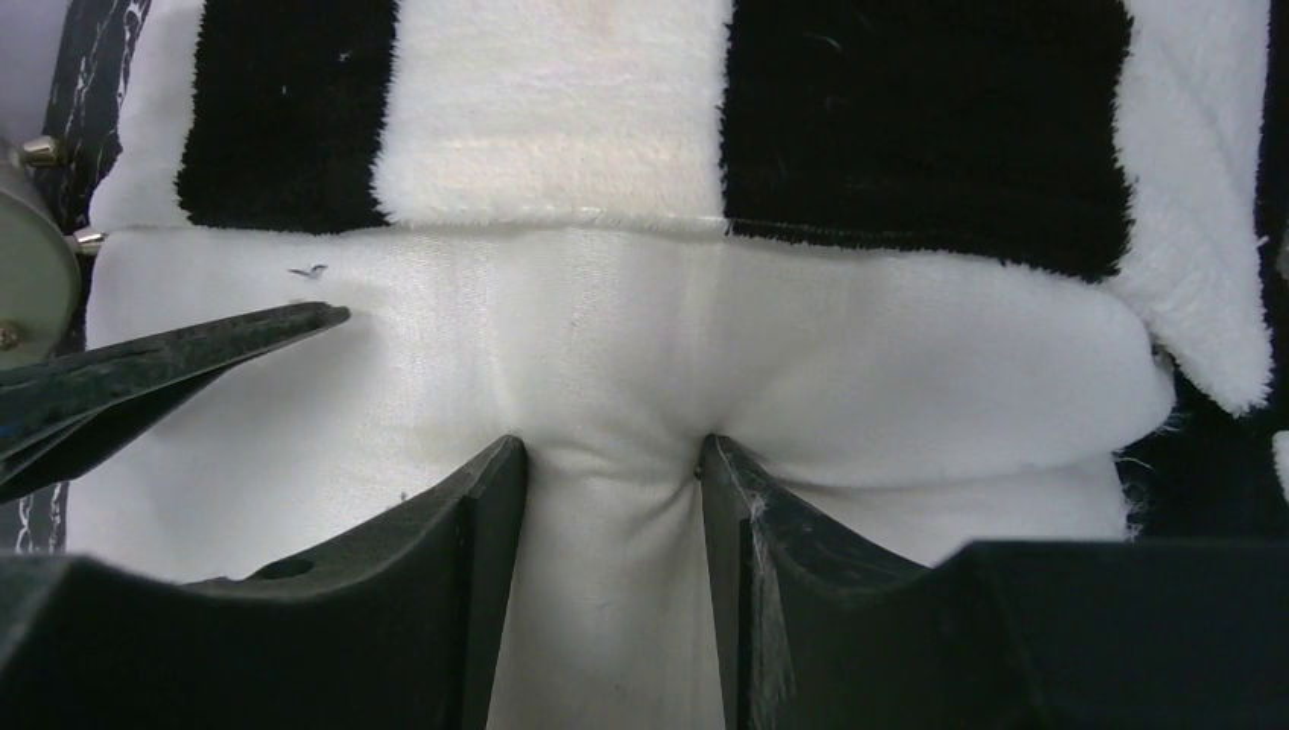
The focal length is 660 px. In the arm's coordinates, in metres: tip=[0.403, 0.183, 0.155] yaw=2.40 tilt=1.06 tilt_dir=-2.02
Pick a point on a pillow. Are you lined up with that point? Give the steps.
Pillow: pixel (851, 234)
Going straight down, the gripper lands at: (611, 449)
Gap right in the picture ≈ 0.058 m
Gap up in the picture ≈ 0.034 m
Picture right, in the arm's axes = (cos(yaw), sin(yaw)) = (cos(2.40), sin(2.40)) = (-0.737, 0.675)
Picture up, in the arm's axes = (-sin(yaw), cos(yaw)) = (-0.675, -0.737)
Move = gap right * picture right + gap up * picture up = 0.058 * (-0.737, 0.675) + 0.034 * (-0.675, -0.737) = (-0.066, 0.014) m
Target = tip + move = (0.403, 0.183) + (-0.066, 0.014) = (0.337, 0.197) m
Length of the move = sqrt((-0.066)^2 + 0.014^2) = 0.067 m
Lined up (within 0.02 m)? 0.067 >= 0.02, so no
